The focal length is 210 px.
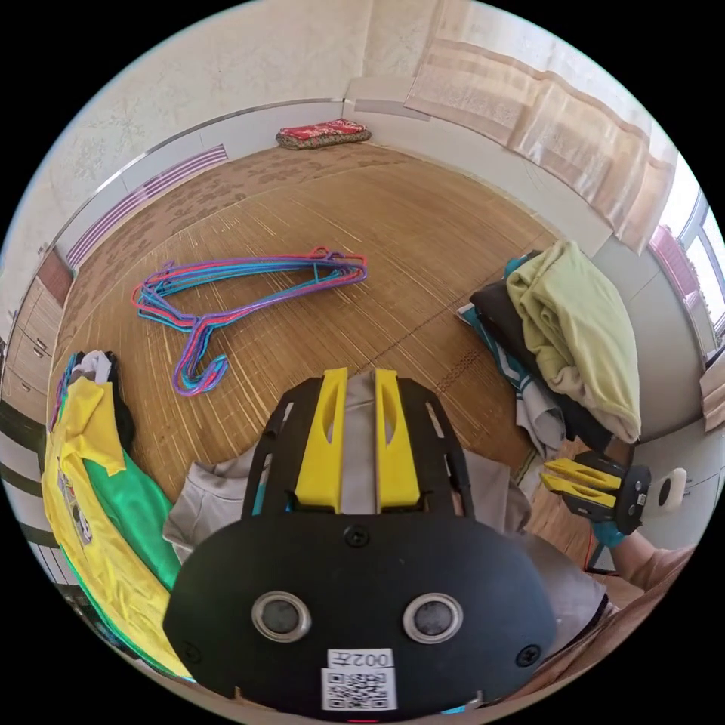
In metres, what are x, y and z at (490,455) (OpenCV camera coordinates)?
(0.181, 0.125, 0.268)

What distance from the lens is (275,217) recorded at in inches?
18.80

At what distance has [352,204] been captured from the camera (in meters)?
0.53

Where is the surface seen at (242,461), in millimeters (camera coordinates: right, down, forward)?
(-161, 118, 236)

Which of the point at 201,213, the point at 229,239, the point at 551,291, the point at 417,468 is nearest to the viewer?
the point at 417,468

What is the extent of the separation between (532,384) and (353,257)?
0.36m

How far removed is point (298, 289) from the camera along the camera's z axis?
0.982 feet

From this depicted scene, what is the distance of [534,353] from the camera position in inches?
9.77

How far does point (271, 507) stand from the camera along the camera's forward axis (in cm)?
5.6

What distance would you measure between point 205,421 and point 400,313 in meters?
0.36

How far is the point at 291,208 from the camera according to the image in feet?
1.65

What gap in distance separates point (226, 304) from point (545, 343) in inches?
20.77

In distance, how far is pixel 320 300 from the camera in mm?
356

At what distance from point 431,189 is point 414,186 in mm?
71

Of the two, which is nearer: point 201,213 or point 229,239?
point 229,239

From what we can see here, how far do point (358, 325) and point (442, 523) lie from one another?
0.32 meters

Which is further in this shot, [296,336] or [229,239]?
[229,239]

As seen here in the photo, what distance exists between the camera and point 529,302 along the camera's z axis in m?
0.24

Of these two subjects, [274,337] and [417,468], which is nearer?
[417,468]

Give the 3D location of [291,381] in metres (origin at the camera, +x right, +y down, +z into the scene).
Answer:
(-0.107, 0.017, 0.291)

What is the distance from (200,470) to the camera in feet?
0.67

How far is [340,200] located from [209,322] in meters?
0.55

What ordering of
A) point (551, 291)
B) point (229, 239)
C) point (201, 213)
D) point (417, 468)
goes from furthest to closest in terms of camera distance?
point (201, 213) > point (229, 239) > point (551, 291) > point (417, 468)
